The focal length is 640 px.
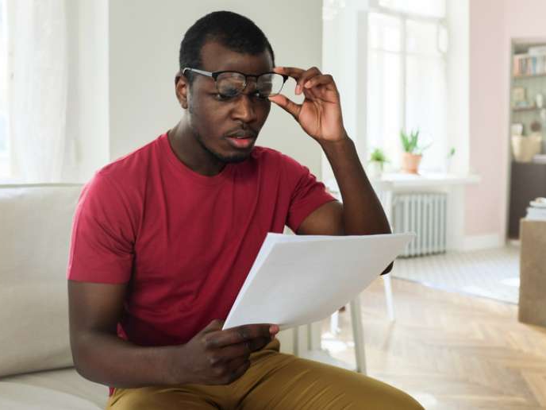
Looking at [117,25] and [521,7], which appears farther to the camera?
[521,7]

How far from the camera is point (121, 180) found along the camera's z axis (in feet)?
4.36

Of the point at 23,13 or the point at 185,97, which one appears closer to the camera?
the point at 185,97

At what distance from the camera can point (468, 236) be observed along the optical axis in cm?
658

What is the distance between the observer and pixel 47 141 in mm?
2191

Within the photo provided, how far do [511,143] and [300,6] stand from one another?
542 cm

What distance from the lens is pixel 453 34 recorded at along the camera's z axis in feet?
21.4

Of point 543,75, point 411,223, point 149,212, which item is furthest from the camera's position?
point 543,75

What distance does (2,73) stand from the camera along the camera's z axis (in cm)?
226

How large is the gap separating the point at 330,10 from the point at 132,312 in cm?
336

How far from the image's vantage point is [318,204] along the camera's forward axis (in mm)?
1593

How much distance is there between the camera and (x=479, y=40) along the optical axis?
6583 millimetres

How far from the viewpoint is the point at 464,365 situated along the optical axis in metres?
3.12

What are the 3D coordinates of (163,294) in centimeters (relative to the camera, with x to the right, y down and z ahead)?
(-23, 19, 135)

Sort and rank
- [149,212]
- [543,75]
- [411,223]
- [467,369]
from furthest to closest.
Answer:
1. [543,75]
2. [411,223]
3. [467,369]
4. [149,212]

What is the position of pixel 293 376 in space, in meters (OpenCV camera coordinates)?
(0.04, 0.37, 1.38)

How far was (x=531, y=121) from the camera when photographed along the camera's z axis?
7.55m

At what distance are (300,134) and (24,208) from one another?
1224 millimetres

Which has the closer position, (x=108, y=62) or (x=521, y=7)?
(x=108, y=62)

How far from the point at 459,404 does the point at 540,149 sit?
5.49 meters

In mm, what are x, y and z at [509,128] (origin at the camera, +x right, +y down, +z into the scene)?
(2552, -828, 6905)

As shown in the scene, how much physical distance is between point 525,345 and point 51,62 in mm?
2728

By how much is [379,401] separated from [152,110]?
1284 millimetres
